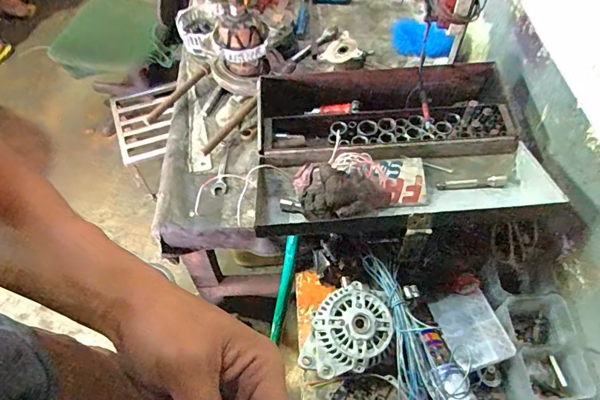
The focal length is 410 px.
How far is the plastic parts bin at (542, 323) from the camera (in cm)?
73.4
